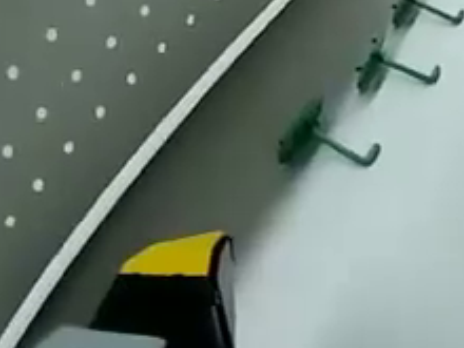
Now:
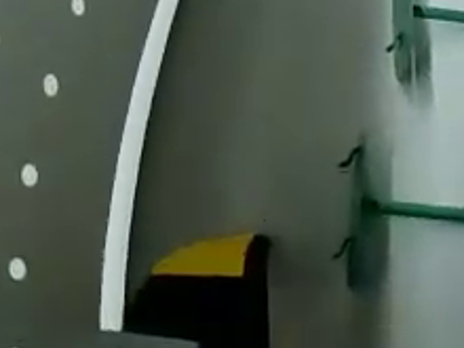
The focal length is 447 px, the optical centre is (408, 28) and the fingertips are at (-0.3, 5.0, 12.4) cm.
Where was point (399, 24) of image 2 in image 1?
[371, 58]
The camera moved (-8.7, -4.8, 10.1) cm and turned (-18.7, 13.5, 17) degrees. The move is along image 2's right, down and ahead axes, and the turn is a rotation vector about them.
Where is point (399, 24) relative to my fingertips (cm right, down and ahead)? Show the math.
Match in image 1: (371, 58)
Lens distortion: small
Without the rotation = (371, 58) rotated by (18.7, -13.5, -17) degrees = (247, -64)
Parallax in x = 247 - 399 = -152 px
Pixels from centre = 247 - 408 = -161 px
Depth = (focal length · move right - pixels from centre · move ahead) / parallax = (447 · (-8.7) - (-161) · 10.1) / (-152) = (-3888.9 - (-1626.1)) / (-152) = -2262.8 / (-152) = 14.9 cm
Right of the camera = (x - centre x) · depth / focal length = (399 - 408) · 14.9 / 447 = -0.3 cm
Down from the camera = (y - centre y) · depth / focal length = (24 - 28) · 14.9 / 447 = -0.1 cm
Offset = (right, down, depth) - fingertips = (-0.3, -0.1, 14.9) - (-0.3, 5.0, 12.4) = (0.0, -5.1, 2.5) cm
Would the fingertips close on that exact spot? no
